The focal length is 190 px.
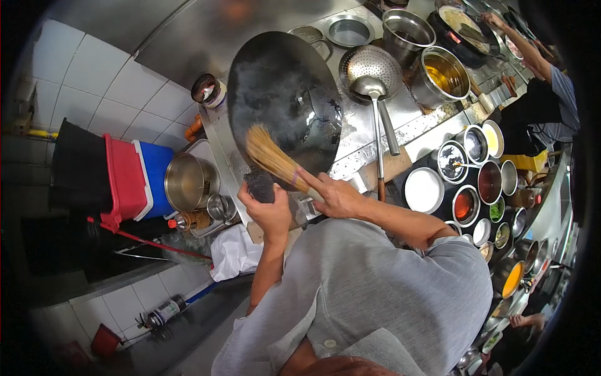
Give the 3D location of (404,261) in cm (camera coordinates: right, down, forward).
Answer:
(15.7, 11.5, 21.6)

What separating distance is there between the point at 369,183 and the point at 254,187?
0.470m

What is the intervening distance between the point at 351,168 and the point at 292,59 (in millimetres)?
456

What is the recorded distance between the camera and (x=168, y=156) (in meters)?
1.052

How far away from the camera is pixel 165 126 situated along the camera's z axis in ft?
3.512

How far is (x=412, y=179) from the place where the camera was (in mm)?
580

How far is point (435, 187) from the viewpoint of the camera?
0.565 metres

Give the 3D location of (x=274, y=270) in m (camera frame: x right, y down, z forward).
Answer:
(-0.040, 0.209, 0.400)

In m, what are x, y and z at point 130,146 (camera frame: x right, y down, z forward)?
(-0.920, -0.184, 0.789)

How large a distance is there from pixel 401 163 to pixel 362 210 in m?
0.390

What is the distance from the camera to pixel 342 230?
39.5cm

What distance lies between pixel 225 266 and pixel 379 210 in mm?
1032

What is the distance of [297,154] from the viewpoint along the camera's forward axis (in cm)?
62.8

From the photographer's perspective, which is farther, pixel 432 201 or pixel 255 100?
pixel 432 201

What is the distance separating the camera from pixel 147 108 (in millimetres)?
903

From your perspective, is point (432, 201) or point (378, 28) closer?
point (432, 201)

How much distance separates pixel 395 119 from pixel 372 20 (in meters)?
0.618

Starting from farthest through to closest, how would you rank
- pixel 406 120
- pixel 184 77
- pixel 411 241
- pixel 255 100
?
pixel 184 77 > pixel 406 120 > pixel 255 100 > pixel 411 241

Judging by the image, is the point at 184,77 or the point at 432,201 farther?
the point at 184,77

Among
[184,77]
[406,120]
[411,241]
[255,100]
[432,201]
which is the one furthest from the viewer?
[184,77]

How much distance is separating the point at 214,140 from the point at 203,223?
0.387 m

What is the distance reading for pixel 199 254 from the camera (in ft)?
4.495

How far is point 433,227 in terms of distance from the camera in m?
0.336
